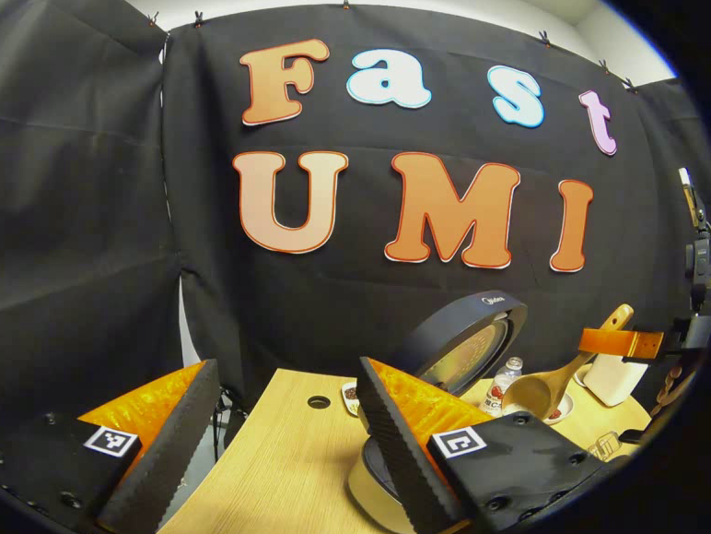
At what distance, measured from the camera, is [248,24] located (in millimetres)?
648

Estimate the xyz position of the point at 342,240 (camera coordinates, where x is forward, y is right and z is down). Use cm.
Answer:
(79.3, -3.5, -8.1)

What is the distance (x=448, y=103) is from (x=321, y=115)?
0.37 m

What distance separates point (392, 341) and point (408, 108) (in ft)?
2.46

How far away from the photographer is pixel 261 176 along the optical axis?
775 mm

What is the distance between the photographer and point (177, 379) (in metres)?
0.11

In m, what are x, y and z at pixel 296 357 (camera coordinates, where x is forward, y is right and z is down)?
(0.930, -0.185, 0.346)

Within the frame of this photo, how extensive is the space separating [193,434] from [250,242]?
2.683 feet

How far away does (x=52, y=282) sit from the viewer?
1.147ft

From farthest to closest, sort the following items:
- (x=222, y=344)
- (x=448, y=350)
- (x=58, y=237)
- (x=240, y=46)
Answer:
(x=222, y=344), (x=240, y=46), (x=58, y=237), (x=448, y=350)

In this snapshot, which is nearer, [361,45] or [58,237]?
[58,237]

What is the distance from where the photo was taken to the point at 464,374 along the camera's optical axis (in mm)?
439

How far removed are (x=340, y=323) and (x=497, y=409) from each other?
0.54 meters

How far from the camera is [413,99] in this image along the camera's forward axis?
0.69 m

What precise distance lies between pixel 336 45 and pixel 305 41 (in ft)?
0.34

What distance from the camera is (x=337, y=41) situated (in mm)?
665

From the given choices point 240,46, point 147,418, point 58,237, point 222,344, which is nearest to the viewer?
point 147,418

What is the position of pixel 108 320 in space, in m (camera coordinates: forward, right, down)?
(0.509, -0.573, 0.164)

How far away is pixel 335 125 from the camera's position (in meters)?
0.72

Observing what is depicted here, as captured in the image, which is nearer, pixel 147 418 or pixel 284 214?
pixel 147 418

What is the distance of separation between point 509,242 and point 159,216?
103.4cm

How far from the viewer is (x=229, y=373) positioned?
39.50 inches

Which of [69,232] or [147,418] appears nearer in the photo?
[147,418]
